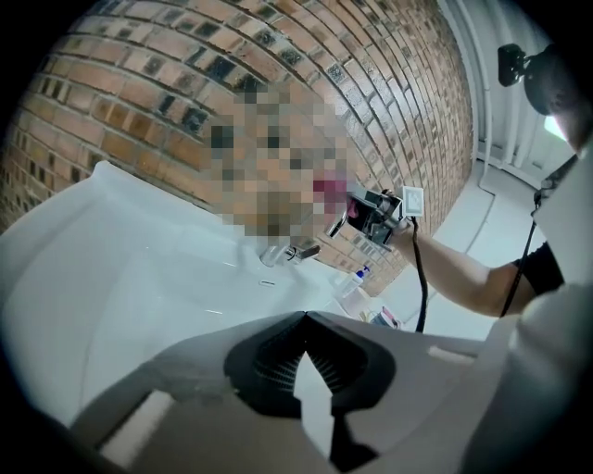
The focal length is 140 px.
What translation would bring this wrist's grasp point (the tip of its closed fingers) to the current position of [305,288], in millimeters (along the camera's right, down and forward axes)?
(12, 114, 352)

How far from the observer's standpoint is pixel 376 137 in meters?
0.351

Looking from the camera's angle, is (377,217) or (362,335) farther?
(377,217)

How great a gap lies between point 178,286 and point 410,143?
2.850ft

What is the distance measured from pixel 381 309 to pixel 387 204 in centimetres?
103.8

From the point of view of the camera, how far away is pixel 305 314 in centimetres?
9.8

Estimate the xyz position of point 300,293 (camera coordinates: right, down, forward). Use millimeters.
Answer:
(4, 183, 450)

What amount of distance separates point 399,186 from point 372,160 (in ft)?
0.756

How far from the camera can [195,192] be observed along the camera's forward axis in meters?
0.278

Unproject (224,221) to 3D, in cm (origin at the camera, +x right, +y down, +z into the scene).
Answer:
(-19.6, -4.7, 33.8)

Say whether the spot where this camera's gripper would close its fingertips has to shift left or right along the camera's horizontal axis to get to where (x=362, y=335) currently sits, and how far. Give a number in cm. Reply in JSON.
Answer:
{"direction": "right", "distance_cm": 2.6}

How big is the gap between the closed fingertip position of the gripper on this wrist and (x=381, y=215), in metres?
0.265

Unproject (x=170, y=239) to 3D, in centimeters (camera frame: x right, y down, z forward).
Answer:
(-28.0, -0.1, 23.9)

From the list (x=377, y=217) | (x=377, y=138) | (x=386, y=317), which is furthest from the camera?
(x=386, y=317)

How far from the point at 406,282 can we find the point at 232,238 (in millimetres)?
1473

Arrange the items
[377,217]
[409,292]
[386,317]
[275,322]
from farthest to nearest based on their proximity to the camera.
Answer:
[409,292]
[386,317]
[377,217]
[275,322]

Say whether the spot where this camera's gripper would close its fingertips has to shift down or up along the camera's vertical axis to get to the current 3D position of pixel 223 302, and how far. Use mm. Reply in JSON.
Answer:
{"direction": "down", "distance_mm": 102}

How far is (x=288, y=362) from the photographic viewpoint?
7.9cm

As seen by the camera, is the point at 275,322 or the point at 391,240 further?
the point at 391,240

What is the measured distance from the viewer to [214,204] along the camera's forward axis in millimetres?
309

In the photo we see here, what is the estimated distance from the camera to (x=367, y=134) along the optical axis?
0.338 m

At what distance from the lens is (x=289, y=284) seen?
0.416 metres

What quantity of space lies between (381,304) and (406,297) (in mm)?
271

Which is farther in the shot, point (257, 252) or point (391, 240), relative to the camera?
point (257, 252)

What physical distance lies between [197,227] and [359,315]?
0.628m

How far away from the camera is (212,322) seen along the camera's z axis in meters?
0.270

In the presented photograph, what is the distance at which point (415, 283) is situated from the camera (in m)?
1.043
